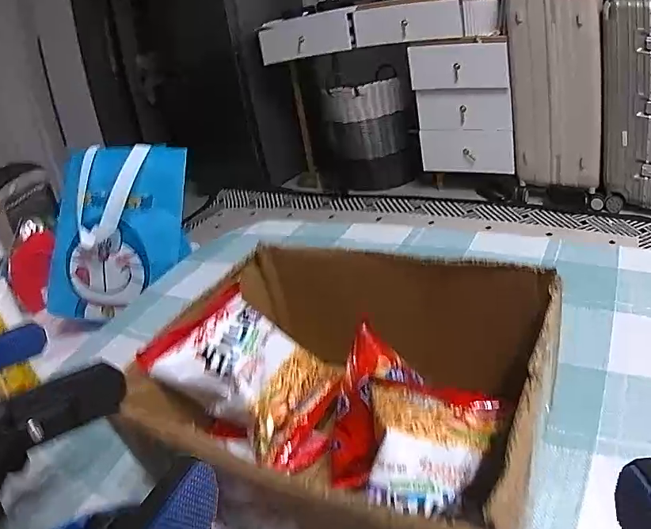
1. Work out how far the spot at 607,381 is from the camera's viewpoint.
1.0 feet
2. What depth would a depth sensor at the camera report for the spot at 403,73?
6.8 feet
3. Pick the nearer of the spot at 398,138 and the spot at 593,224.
the spot at 593,224
